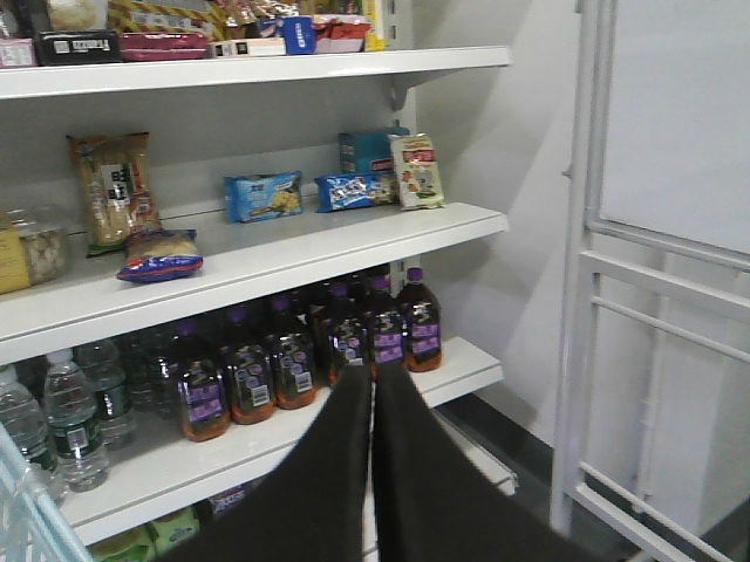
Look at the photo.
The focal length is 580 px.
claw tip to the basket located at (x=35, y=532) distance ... 0.323 m
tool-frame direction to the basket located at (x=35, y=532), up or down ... down
